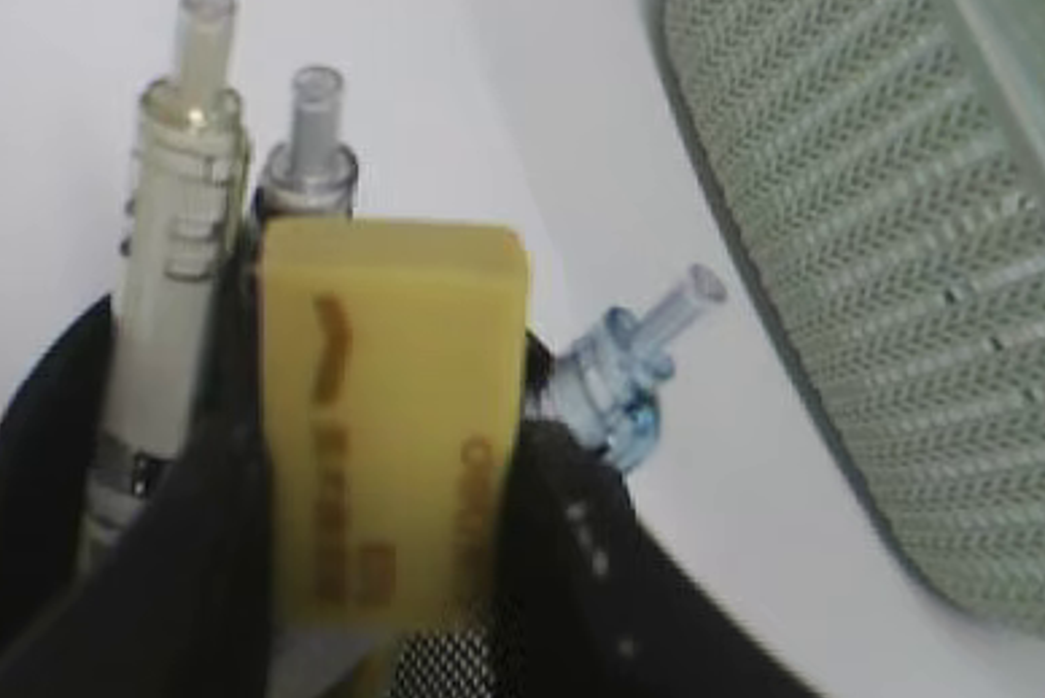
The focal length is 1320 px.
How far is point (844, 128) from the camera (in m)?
0.27
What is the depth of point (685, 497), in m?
0.28
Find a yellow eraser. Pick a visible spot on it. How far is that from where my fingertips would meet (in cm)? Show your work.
Where the fingertips would meet: at (382, 549), depth ≈ 12.0 cm
Yellow eraser: at (391, 316), depth ≈ 10.5 cm
Ahead = object depth − fingertip depth = 10.5 − 12.0 = -1.5 cm
Right of the fingertips ≈ 0.0 cm
Down from the fingertips ≈ -2.3 cm
Straight-line distance = √(ahead² + right² + down²) = √((-1.5)² + 0.0² + (-2.3)²) = 2.7 cm
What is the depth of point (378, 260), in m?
0.11
